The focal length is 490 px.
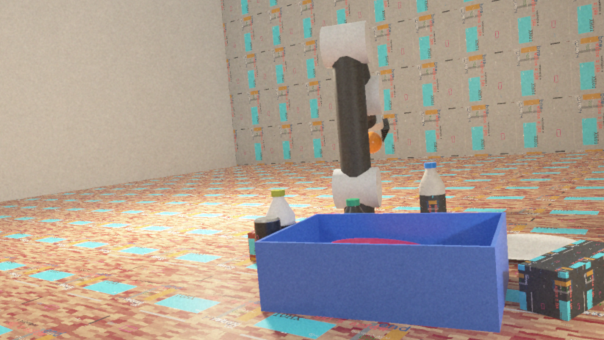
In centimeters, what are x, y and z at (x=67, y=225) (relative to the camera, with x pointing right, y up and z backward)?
(-96.9, -22.8, -204.2)

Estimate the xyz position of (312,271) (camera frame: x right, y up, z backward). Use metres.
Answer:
(0.017, -0.163, -0.793)

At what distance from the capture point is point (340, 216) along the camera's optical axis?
103.8cm

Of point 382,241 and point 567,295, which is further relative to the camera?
point 382,241

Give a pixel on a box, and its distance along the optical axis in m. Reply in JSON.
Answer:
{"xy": [572, 278], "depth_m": 0.701}

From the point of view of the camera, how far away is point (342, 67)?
126.5cm

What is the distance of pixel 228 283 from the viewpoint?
102.4 cm

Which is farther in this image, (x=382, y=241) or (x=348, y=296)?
(x=382, y=241)

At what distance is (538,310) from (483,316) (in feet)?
0.350

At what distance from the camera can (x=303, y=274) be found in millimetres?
801

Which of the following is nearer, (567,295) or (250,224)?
(567,295)

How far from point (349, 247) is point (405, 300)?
0.372ft

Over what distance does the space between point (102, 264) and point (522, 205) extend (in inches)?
50.42

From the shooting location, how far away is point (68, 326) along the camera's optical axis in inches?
33.51

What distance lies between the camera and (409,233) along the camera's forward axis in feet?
3.209

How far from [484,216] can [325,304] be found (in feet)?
1.146

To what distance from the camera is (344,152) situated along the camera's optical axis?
129.0 centimetres

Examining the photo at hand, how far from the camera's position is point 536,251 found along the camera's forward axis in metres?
1.044
